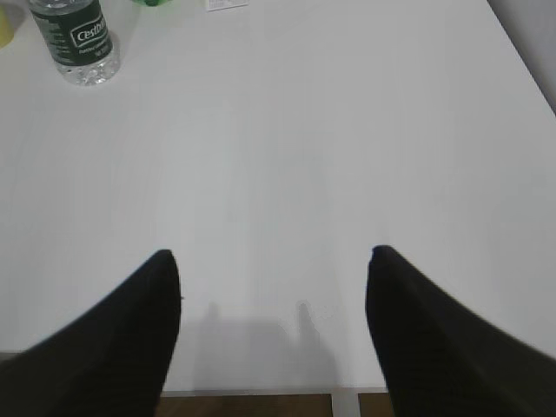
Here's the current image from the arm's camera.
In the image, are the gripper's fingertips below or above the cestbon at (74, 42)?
below
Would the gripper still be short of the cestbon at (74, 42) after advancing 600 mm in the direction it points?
no
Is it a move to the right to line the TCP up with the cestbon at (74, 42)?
no
